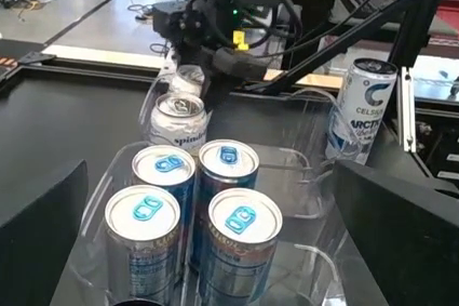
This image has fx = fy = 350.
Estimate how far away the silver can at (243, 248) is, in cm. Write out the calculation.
Physical size: about 4.5 cm
Endpoints: (208, 244), (273, 252)
Size in pixels = sqrt((273 - 208)^2 + (252 - 244)^2) = 65 px
Distance from the camera = focal length * physical size / size in pixels = 350 * 4.5 / 65 = 24.2 cm
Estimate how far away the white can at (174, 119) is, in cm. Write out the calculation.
Physical size: about 6.6 cm
Endpoints: (151, 113), (206, 128)
Size in pixels = sqrt((206 - 151)^2 + (128 - 113)^2) = 57 px
Distance from the camera = focal length * physical size / size in pixels = 350 * 6.6 / 57 = 40.5 cm
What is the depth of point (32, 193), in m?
0.080
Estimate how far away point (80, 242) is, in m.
0.391
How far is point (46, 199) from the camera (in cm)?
8.0
